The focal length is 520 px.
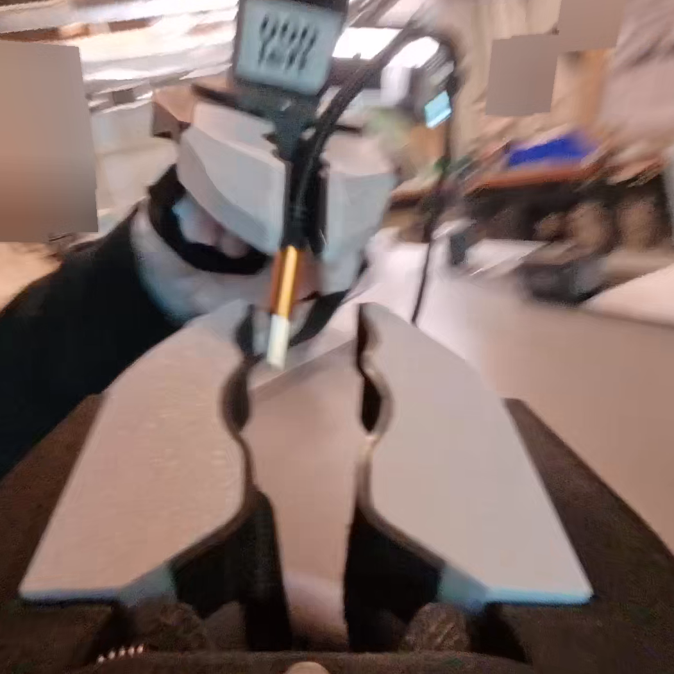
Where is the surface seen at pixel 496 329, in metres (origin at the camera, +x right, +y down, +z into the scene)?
(0.156, -0.007, 0.525)

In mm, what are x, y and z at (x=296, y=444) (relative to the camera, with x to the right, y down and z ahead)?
(-32, 79, 382)

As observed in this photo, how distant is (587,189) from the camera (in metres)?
2.06

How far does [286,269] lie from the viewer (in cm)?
12.4

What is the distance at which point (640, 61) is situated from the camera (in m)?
0.48

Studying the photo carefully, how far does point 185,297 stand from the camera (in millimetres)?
252

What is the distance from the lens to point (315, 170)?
137mm

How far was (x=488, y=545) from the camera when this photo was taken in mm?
70

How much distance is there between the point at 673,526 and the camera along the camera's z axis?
244mm

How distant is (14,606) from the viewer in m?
0.06

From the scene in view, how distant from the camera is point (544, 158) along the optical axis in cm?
258.3
